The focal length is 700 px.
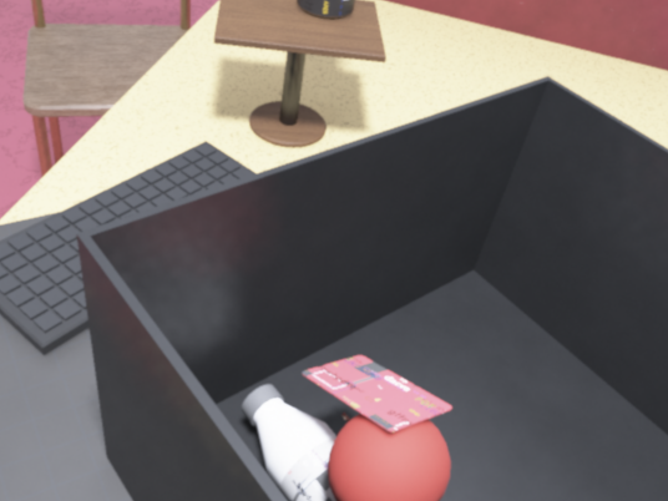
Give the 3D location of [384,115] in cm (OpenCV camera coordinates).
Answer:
(6.6, -17.8, 92.7)

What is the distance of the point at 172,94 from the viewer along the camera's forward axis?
0.889 meters

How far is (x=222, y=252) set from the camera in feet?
1.454

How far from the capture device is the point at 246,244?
45.4cm

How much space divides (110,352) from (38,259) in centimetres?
26.9

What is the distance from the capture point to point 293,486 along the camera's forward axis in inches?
18.61

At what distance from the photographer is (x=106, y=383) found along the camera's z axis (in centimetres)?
42.9

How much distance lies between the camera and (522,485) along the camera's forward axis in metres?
0.544

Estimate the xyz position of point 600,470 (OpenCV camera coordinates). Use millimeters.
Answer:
(213, 176, 565)

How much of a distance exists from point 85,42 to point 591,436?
166.5 centimetres

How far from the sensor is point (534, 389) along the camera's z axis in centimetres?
61.6

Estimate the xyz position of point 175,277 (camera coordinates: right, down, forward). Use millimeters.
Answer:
(-97, 16, 429)

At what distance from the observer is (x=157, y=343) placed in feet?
1.052

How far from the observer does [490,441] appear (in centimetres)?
56.9

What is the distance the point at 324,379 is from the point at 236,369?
0.112 m

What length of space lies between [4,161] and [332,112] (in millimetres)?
1597

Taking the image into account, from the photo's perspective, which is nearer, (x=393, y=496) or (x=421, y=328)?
(x=393, y=496)

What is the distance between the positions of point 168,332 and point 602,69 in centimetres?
92.2

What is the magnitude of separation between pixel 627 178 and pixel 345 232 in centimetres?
22.5
